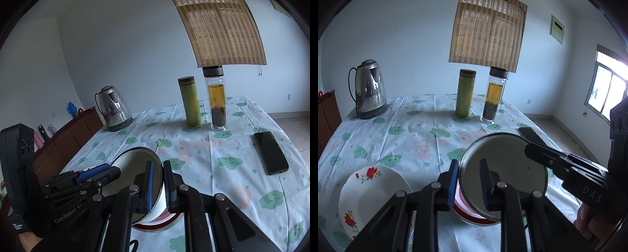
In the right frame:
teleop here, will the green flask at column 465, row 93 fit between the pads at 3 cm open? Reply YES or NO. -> NO
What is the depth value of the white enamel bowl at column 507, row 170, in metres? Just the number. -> 0.144
